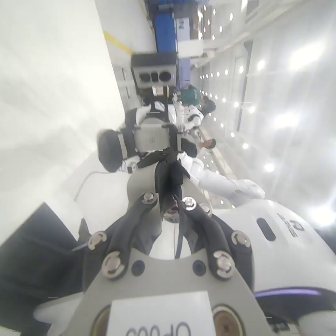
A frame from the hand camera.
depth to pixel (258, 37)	4.26m
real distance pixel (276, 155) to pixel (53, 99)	5.35m
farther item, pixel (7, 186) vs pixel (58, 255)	pixel (58, 255)
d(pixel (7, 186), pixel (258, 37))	6.48m
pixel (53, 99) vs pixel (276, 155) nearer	pixel (53, 99)
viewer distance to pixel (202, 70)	6.35m
